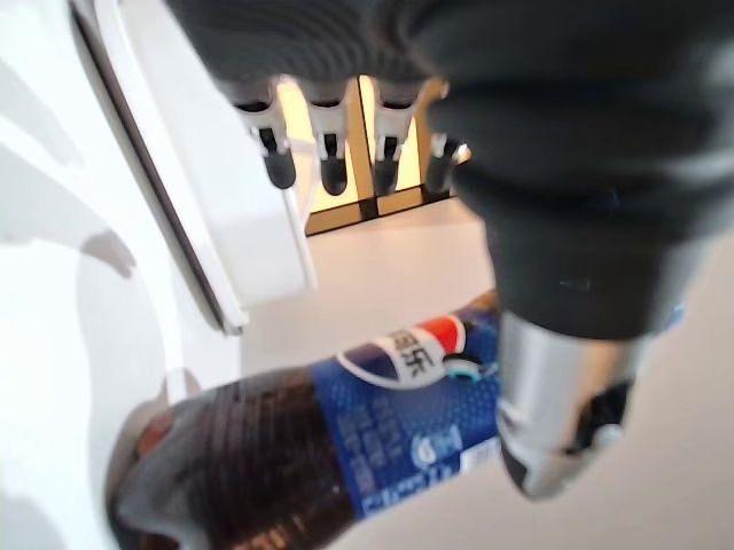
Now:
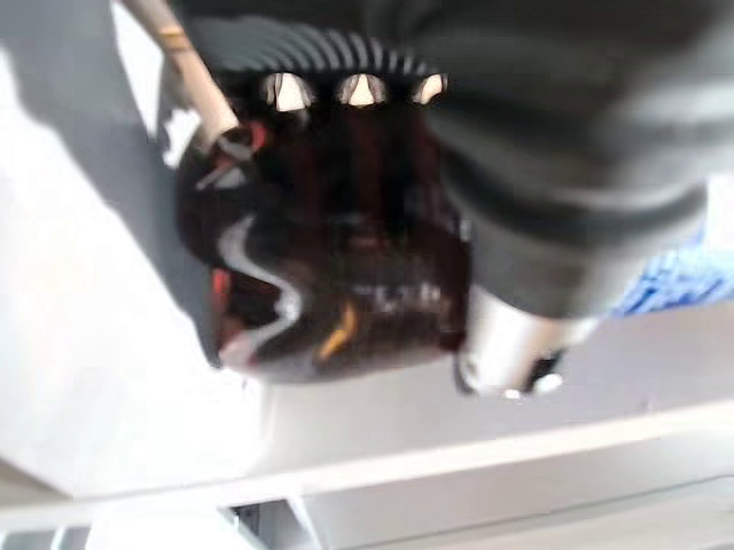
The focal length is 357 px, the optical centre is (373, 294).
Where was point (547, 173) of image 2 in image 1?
on the gripper
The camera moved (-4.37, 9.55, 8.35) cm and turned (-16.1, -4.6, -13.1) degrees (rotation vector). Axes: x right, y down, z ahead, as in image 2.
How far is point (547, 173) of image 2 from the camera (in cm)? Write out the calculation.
Same point in image 1: it moves with the camera, so can't triangulate
Depth by eye ≈ 5.1 cm
